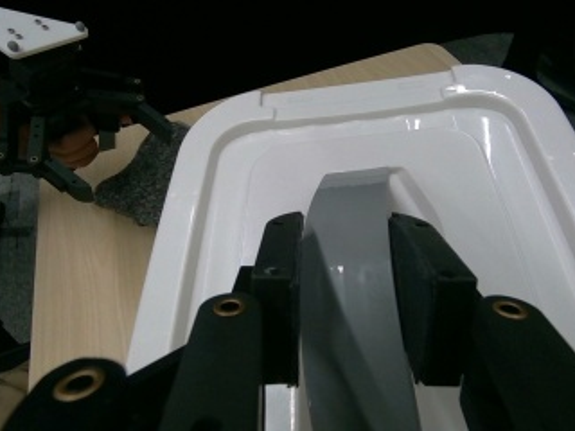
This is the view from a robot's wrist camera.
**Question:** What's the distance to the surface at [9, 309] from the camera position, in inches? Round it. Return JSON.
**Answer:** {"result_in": 46}

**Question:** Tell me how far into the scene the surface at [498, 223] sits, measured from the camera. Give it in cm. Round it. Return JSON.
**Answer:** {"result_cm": 13}

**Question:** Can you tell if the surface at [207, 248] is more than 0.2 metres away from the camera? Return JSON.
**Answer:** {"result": false}

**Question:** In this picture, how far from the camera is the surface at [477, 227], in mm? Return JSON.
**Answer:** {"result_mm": 132}

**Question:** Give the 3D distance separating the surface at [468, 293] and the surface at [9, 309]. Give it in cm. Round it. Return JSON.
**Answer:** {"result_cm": 140}

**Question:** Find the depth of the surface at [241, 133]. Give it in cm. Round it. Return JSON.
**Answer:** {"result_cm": 18}

